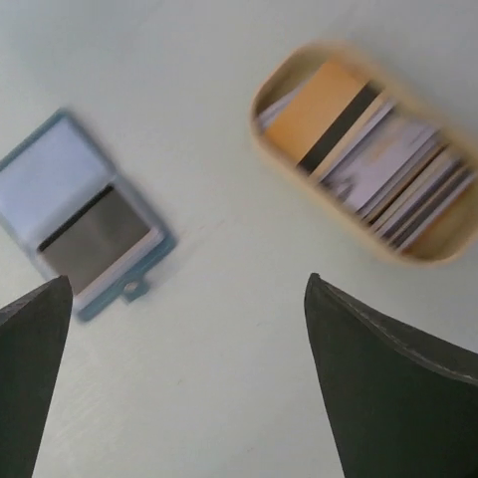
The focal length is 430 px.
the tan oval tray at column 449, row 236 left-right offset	right by 18.8 centimeters
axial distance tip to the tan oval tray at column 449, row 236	11.3 centimeters
